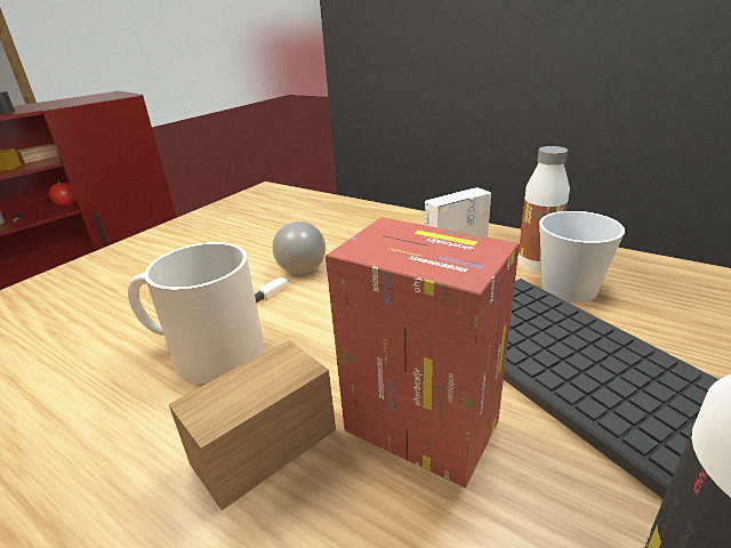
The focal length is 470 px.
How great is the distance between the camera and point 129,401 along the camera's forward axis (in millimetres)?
409

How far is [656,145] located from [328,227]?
53.7 centimetres

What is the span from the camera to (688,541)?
0.20 m

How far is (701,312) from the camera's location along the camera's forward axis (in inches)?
18.75

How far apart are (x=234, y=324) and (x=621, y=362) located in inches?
13.11

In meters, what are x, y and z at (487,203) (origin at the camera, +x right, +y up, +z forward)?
(0.158, 0.091, 0.606)

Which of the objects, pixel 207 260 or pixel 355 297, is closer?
pixel 355 297

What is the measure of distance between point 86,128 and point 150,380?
118.9 centimetres

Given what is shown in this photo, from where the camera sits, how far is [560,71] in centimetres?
77.1

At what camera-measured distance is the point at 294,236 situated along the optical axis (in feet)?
1.81

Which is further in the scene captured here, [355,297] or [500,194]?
[500,194]

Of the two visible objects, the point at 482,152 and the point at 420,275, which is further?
the point at 482,152

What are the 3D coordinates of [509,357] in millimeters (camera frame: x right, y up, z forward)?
(126, -73, 406)

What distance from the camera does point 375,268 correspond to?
0.27 m

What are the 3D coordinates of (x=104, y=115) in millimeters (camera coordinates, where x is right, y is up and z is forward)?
(-756, 458, 1348)

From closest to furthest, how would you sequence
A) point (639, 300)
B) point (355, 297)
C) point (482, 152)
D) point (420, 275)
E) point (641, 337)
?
point (420, 275) < point (355, 297) < point (641, 337) < point (639, 300) < point (482, 152)

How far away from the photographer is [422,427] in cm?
31.3

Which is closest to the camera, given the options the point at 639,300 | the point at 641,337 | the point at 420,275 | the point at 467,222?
the point at 420,275

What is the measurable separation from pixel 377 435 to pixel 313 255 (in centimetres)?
26.8

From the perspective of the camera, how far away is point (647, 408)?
0.35 metres

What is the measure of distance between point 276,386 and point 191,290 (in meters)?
0.11

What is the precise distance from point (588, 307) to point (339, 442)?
0.31 metres

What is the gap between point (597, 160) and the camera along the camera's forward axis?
798 mm
